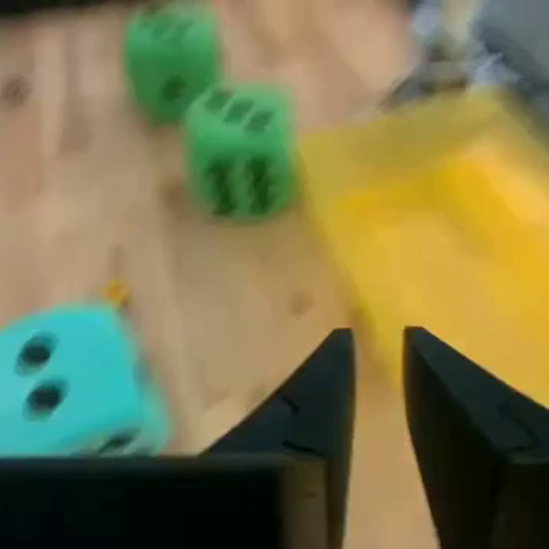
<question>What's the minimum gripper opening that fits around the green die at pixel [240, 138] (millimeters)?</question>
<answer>Close to 78mm.</answer>
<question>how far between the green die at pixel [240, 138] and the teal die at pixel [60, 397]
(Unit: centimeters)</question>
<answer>Somewhere around 20.7cm.</answer>
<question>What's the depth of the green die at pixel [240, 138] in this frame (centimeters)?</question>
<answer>Its depth is about 35.9cm.</answer>
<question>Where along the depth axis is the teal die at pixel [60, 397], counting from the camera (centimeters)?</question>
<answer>Somewhere near 24.5cm.</answer>
